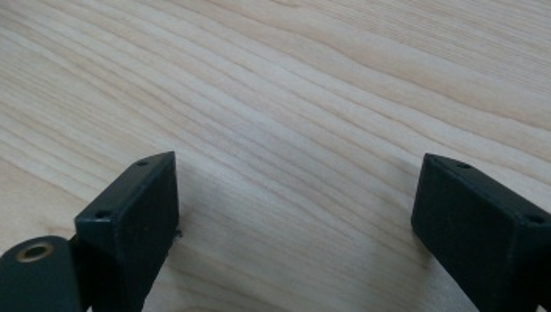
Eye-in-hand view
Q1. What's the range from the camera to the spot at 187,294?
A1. 9.3 cm.

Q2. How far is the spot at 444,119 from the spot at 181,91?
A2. 9.7 cm.

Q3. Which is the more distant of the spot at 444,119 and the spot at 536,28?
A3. The spot at 536,28.

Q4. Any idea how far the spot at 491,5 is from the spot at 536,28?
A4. 2.1 cm.

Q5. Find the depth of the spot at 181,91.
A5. 12.7 cm.

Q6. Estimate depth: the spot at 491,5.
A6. 15.5 cm.

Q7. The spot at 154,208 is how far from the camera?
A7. 7.5 cm.

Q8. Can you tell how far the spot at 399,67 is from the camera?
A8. 13.6 cm.

